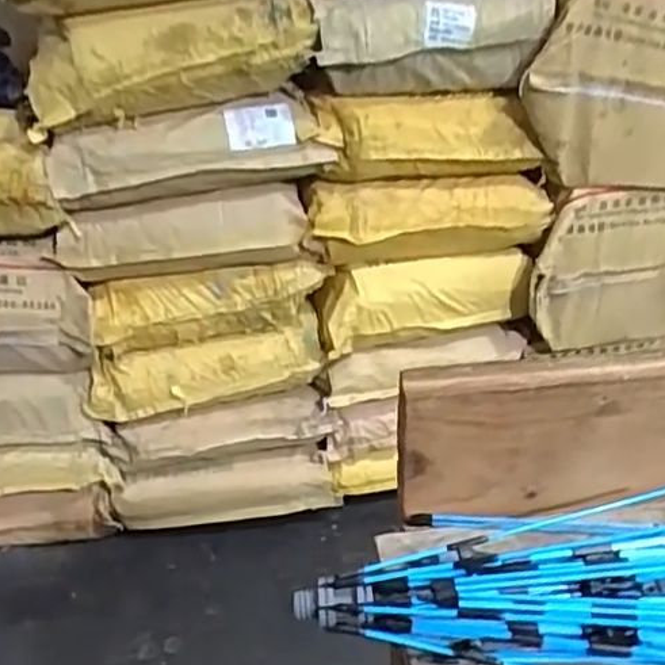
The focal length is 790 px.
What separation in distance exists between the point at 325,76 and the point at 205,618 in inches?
36.27

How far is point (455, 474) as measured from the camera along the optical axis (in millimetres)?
442

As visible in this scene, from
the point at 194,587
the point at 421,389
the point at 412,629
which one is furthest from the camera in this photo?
the point at 194,587

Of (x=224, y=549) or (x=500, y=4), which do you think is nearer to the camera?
(x=500, y=4)

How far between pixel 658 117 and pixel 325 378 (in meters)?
0.714

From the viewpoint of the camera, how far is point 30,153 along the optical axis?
1210 mm

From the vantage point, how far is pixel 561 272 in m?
1.401

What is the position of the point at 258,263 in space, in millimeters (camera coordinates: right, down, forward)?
(-126, -117, 1385)

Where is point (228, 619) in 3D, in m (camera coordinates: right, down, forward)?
(-0.181, 0.498, 1.355)

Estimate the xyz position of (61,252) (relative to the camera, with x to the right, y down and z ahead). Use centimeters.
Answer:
(-42.7, -12.4, 130.3)

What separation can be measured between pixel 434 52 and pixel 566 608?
3.459ft

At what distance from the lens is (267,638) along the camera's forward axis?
129.4cm

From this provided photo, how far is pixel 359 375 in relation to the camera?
146.4 cm

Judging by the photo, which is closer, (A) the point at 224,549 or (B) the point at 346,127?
(B) the point at 346,127

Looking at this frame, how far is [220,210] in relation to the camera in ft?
4.382

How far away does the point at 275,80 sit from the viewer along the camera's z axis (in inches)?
49.40

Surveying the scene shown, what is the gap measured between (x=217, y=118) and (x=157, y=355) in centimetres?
41.5

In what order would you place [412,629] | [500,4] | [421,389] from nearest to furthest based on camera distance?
[412,629], [421,389], [500,4]

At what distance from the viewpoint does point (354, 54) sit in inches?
48.07

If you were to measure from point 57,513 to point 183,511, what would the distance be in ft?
0.733

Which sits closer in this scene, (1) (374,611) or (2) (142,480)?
(1) (374,611)

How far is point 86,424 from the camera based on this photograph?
1.395m

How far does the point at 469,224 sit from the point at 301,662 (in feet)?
2.553
